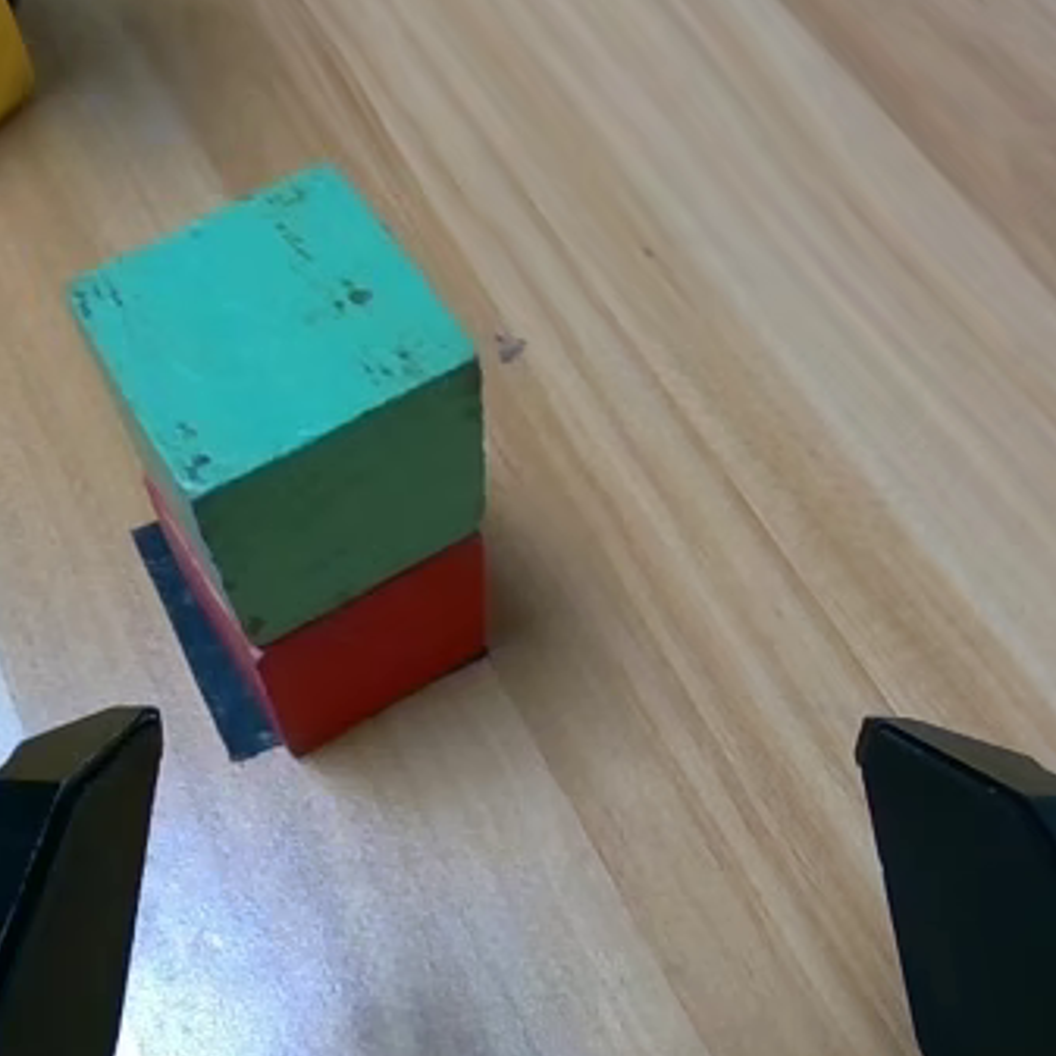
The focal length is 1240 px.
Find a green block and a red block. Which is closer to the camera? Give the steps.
Green block: at (311, 380), depth ≈ 15.0 cm
Red block: at (380, 640), depth ≈ 19.5 cm
Depths: 15.0 < 19.5
Answer: green block
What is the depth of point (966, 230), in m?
0.254
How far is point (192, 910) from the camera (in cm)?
20.2
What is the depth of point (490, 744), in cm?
21.1
